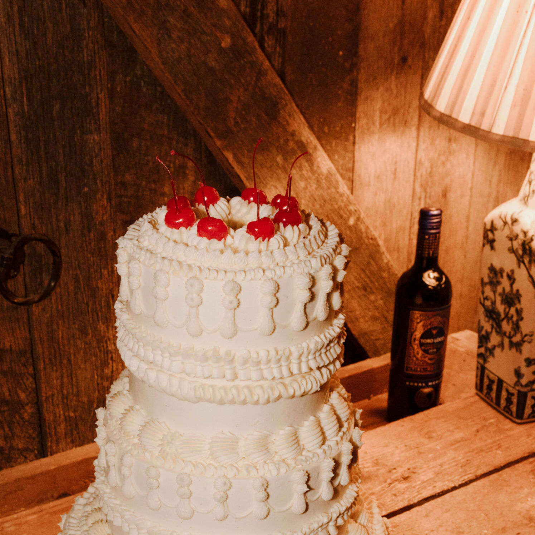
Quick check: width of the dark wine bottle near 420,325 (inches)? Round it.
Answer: about 3 inches
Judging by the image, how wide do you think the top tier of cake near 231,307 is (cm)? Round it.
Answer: about 18 centimetres
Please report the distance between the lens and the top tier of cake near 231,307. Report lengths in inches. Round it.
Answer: about 36 inches
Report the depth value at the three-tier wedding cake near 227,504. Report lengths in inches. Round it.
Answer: about 37 inches
